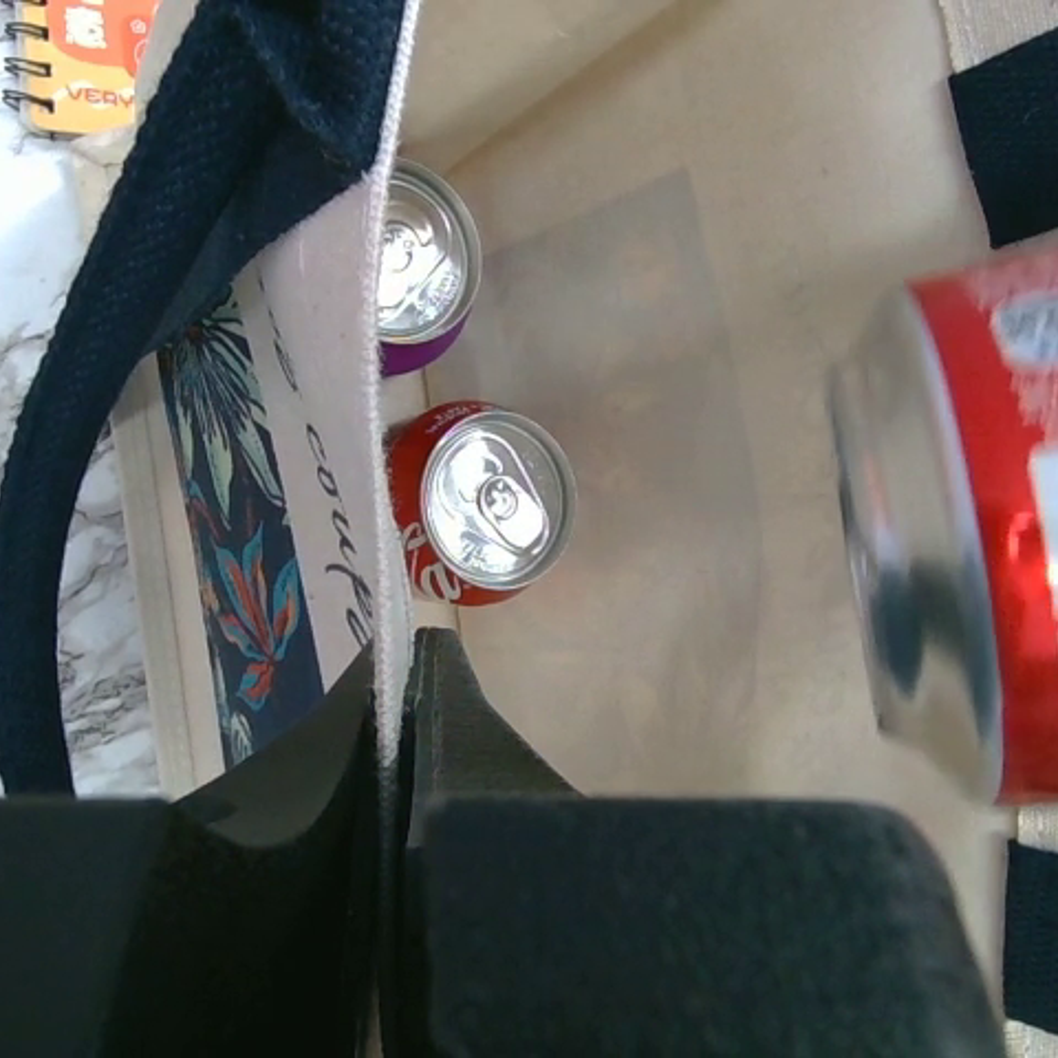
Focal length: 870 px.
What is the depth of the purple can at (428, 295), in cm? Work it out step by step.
True size ≈ 5.5 cm
Edges: (423, 363), (437, 176)
Apparent size = √((437 − 423)² + (363 − 176)²) = 188 px
Depth = focal length × true size ÷ apparent size = 870 × 5.5 ÷ 188 = 25.5 cm
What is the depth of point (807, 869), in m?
0.032
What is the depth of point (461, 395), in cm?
35.0
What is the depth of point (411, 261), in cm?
25.1
